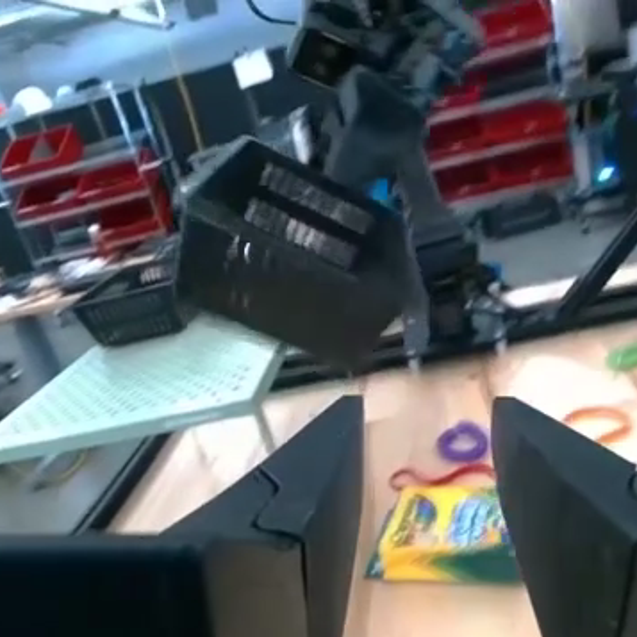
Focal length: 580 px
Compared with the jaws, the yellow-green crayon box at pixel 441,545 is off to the right.
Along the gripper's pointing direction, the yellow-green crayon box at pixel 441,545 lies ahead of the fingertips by 22.6 centimeters.
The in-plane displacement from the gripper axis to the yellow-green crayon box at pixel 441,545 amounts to 3.3 centimeters to the right and 22.2 centimeters down.
